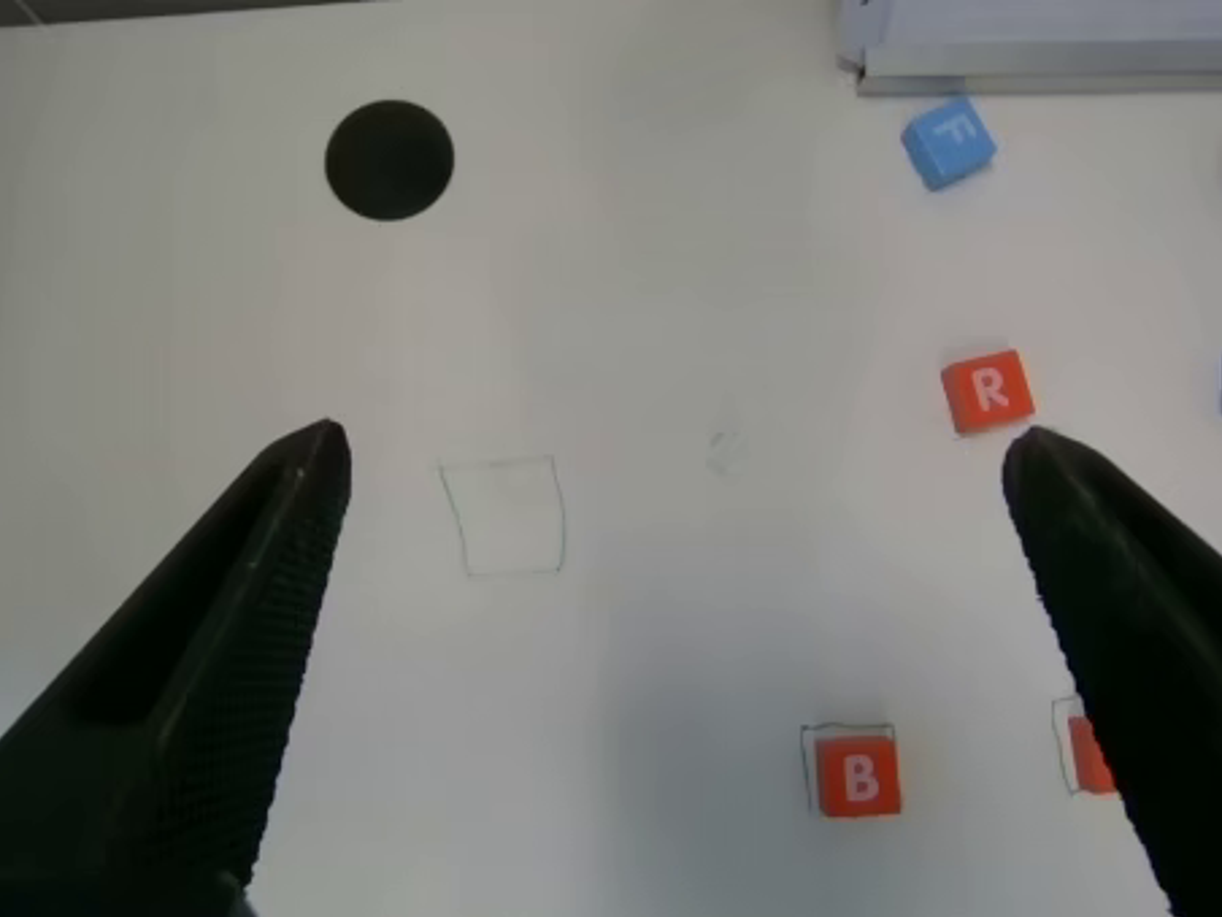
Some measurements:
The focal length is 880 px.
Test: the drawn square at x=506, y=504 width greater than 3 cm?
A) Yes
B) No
A
